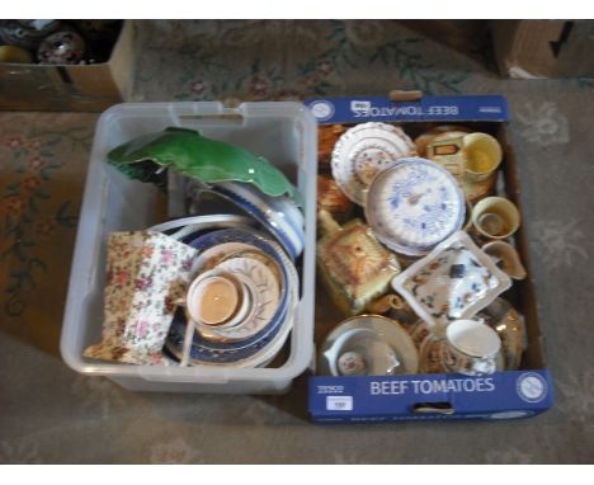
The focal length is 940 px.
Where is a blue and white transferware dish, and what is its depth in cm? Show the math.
Position in the image: (262, 335)
Edge pixels: (212, 363), (269, 240)
Apparent size = √((269 - 212)² + (363 - 240)²) = 136 px
Physical size ≈ 23.5 cm
Distance = focal length · physical size / apparent size = 940 · 23.5 / 136 = 162.4 cm
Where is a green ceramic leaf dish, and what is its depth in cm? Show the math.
Position in the image: (197, 161)
Edge pixels: (113, 149), (298, 192)
Apparent size = √((298 - 113)² + (192 - 149)²) = 190 px
Physical size ≈ 31.6 cm
Distance = focal length · physical size / apparent size = 940 · 31.6 / 190 = 156.3 cm
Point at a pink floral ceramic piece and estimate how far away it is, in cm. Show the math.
Position in the image: (141, 295)
Edge pixels: (123, 361), (159, 232)
Apparent size = √((159 - 123)² + (361 - 232)²) = 134 px
Physical size ≈ 22.7 cm
Distance = focal length · physical size / apparent size = 940 · 22.7 / 134 = 159.2 cm
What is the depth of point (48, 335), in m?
1.839
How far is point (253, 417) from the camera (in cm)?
175.1
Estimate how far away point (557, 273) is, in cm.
185.6
